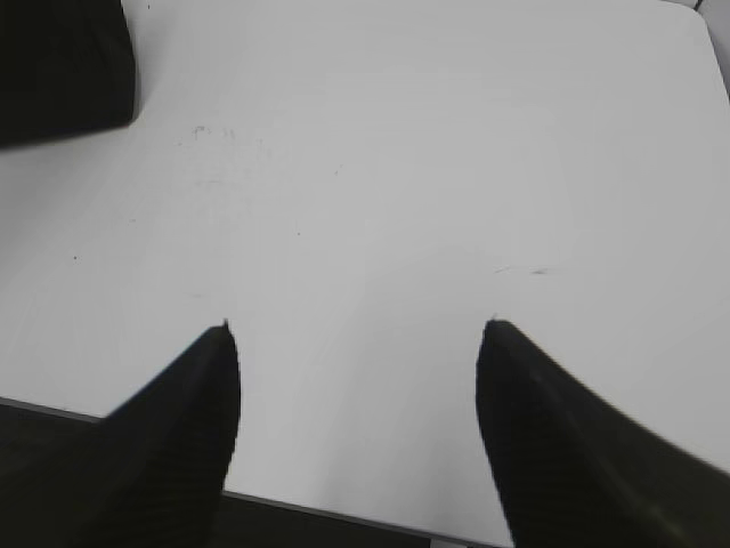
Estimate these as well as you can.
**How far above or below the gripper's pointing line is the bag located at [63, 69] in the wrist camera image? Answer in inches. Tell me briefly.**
Offset is 1.0 in up.

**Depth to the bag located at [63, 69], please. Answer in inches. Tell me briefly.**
I'd say 16.0 in.

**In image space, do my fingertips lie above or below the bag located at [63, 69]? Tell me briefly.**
In the picture, the fingertips are below the bag located at [63, 69].

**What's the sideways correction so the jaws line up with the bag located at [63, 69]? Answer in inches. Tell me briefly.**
8.2 in left.

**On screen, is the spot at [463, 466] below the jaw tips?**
Yes.

